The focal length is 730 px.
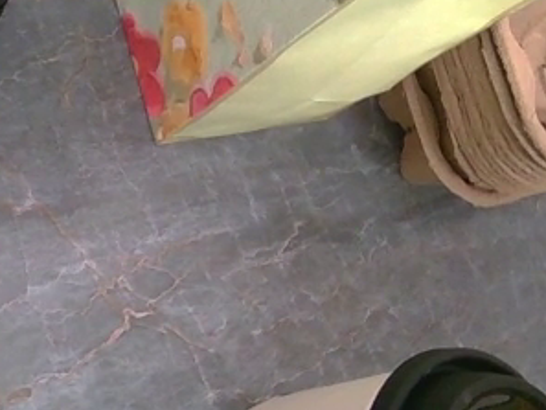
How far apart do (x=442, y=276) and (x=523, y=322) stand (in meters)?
0.064

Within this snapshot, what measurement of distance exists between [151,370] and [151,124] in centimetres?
11.6

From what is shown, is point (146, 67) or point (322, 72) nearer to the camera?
point (322, 72)

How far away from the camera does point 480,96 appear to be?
13.93 inches

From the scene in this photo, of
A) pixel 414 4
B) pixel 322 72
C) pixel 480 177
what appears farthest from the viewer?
pixel 480 177

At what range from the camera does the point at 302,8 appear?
25.0 centimetres

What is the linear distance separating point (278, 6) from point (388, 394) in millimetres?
136

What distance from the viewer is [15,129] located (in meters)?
0.310

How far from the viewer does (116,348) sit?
311mm

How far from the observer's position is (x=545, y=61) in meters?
0.415

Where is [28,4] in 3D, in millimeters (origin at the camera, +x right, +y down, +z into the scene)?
(-116, -96, 329)

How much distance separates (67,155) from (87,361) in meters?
0.093

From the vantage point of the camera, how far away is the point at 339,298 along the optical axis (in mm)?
385

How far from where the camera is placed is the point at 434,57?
1.217 feet

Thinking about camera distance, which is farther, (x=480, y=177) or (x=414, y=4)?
(x=480, y=177)

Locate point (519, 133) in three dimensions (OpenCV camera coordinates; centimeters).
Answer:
(10.7, -3.2, 34.5)

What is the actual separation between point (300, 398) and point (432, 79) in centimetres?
17.7

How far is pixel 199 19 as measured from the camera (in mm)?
301

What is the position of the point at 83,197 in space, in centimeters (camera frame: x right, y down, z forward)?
(-8.6, -0.3, 32.0)

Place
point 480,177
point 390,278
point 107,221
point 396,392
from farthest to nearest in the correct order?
point 390,278, point 480,177, point 107,221, point 396,392

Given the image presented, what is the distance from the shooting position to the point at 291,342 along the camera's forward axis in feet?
1.188

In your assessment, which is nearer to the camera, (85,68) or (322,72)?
(322,72)

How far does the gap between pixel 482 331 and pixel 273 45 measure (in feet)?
0.795
